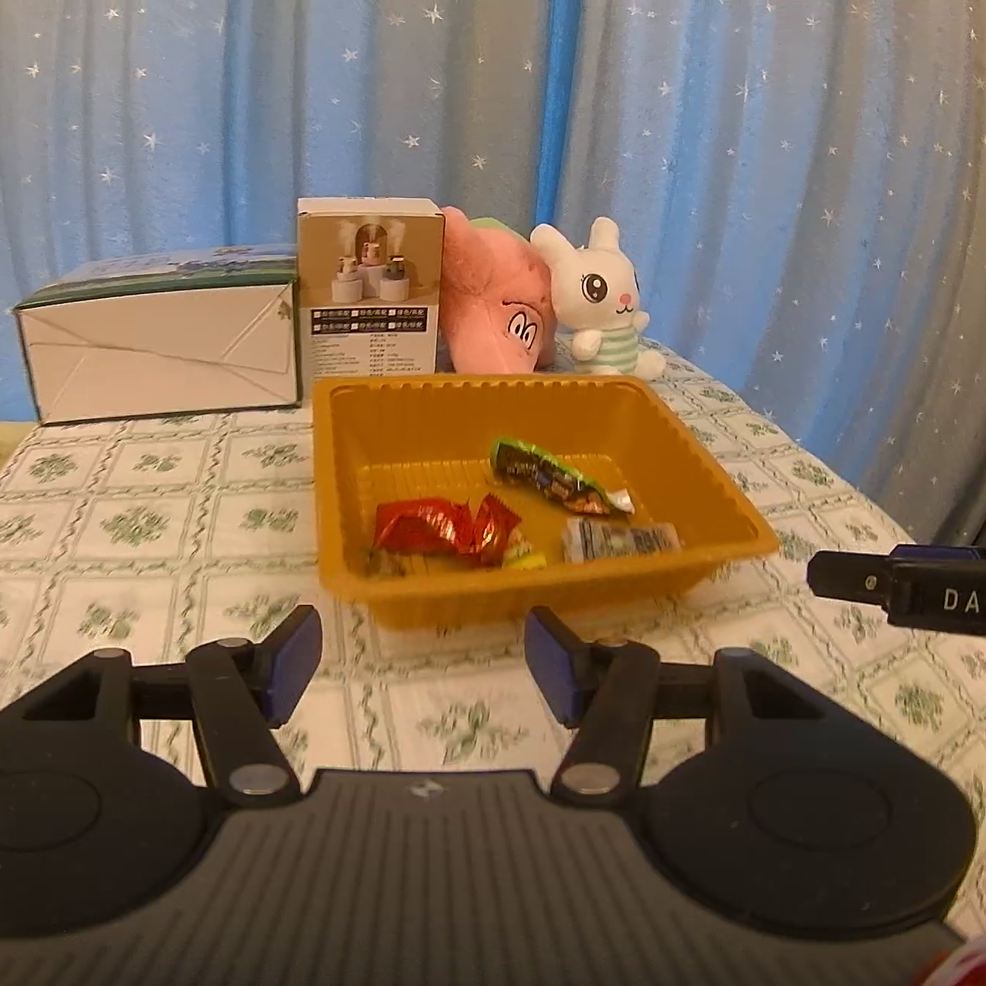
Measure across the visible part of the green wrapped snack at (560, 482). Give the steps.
Actual size: about 11.0 cm
Opposite edges: (491, 450), (630, 514)
Size in pixels = sqrt((630 - 491)^2 + (514 - 450)^2) = 153 px
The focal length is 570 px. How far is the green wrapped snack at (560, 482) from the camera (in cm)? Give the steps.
Distance = focal length * actual size / size in pixels = 570 * 11.0 / 153 = 41.0 cm
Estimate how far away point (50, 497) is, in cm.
38.2
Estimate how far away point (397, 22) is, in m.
0.582
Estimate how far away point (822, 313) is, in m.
0.740
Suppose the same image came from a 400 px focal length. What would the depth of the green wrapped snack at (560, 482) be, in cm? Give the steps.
Distance = focal length * actual size / size in pixels = 400 * 11.0 / 153 = 28.8 cm
